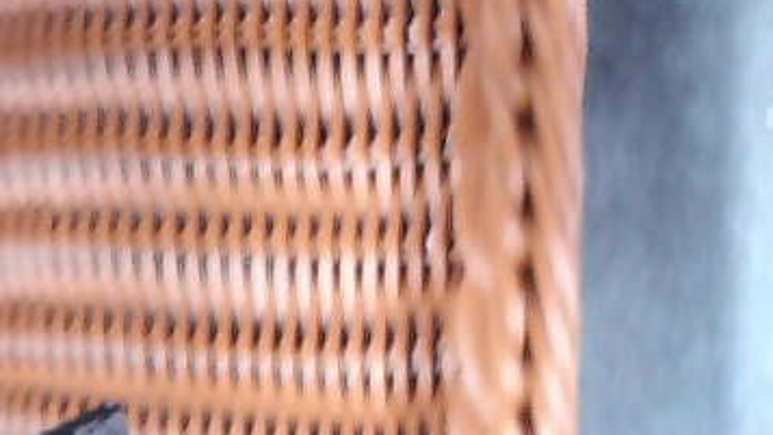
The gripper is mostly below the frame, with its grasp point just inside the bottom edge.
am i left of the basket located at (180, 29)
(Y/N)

N

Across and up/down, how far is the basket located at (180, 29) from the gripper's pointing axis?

left 2.5 inches, then up 1.6 inches

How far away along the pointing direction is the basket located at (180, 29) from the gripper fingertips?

3.6 inches

